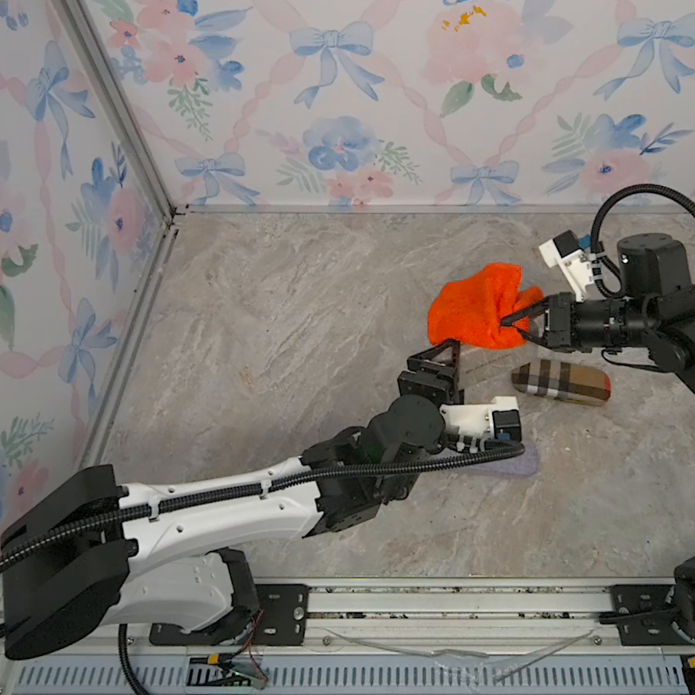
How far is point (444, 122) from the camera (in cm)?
111.0
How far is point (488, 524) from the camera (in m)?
0.836
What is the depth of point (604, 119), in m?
1.107
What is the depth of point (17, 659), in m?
0.423
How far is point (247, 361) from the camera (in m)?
1.006
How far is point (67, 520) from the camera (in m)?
0.439
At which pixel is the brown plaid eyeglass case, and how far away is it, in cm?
(567, 381), 94.0 cm
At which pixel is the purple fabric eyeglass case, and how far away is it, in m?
(526, 465), 0.854 m
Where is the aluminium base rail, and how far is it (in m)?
(470, 637), 0.745 m
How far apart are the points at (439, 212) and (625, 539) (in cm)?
70.4
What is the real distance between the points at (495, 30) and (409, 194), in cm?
39.5
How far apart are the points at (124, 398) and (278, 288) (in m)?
0.324
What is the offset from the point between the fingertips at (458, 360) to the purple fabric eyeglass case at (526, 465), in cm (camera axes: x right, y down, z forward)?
11.0, 17.2, 9.4
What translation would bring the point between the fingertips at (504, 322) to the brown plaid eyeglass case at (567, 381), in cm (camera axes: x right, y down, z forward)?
13.7, 11.6, 19.8
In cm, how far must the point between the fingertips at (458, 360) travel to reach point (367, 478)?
22.2
